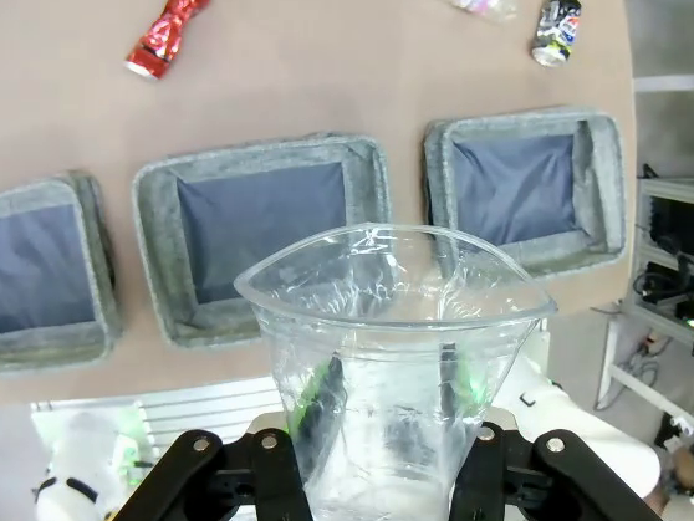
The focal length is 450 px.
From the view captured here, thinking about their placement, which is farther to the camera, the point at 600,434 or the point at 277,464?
the point at 600,434

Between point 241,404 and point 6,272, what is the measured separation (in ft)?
1.51

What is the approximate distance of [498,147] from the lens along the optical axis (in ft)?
1.96

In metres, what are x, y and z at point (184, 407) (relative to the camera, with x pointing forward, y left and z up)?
(0.752, 0.295, -0.264)

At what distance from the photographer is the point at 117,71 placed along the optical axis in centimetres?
47.9

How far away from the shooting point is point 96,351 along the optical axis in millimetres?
499

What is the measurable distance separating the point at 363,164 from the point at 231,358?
316 millimetres

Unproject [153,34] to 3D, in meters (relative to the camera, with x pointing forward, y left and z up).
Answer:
(0.440, 0.223, 0.259)

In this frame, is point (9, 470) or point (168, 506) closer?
point (168, 506)

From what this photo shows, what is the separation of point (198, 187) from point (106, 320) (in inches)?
7.71

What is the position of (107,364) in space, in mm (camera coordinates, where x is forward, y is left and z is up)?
(565, 339, -146)

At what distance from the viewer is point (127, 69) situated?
1.579 feet

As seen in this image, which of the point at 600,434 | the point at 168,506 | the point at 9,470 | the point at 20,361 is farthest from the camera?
the point at 9,470

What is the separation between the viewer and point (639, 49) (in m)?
1.55

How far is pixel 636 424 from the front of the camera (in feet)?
6.88

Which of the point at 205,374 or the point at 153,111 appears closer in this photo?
the point at 153,111

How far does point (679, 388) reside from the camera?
2.12 m

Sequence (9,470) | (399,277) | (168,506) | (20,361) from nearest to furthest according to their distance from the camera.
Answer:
(168,506) → (399,277) → (20,361) → (9,470)

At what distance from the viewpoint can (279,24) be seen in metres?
0.51

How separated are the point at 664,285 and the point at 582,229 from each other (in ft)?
4.76

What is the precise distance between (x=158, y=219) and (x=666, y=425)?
2.92m

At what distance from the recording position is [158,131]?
1.675 feet

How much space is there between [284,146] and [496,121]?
26.3cm
